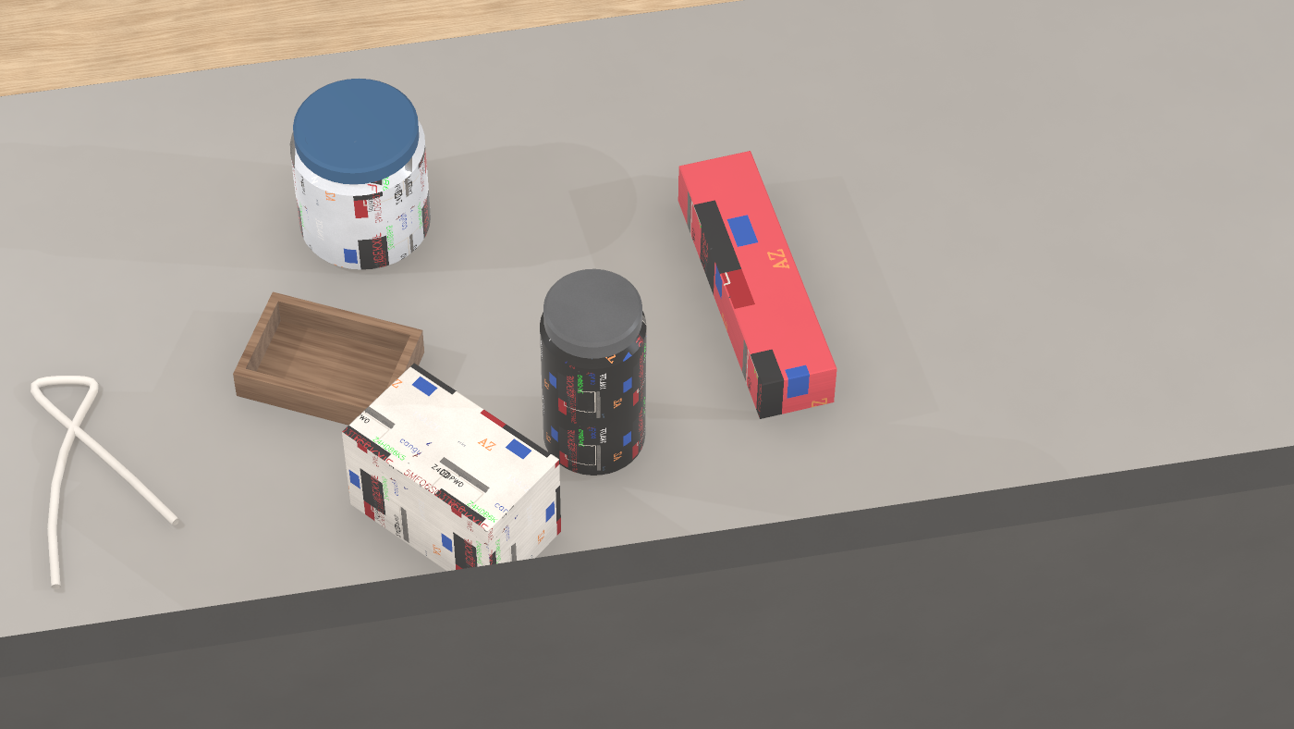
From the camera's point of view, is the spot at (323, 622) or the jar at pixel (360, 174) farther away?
The jar at pixel (360, 174).

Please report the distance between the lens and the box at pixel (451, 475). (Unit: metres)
1.90 m.

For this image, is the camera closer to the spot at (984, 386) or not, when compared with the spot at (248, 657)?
No.

